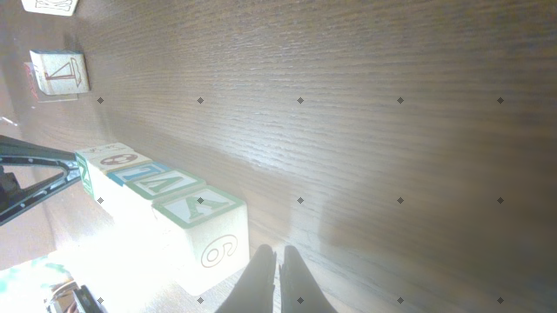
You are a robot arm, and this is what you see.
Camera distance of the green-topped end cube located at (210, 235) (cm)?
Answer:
10.7 cm
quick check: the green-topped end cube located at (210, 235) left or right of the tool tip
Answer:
left
